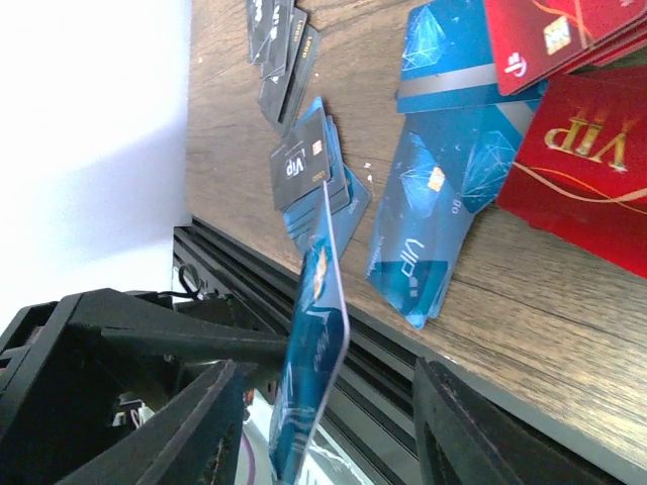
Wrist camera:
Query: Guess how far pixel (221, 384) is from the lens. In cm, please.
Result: 8 cm.
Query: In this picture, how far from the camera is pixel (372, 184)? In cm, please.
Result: 24 cm.
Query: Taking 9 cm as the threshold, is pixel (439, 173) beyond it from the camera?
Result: Yes.
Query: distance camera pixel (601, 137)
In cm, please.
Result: 13 cm.
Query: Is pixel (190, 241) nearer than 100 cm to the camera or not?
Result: Yes.
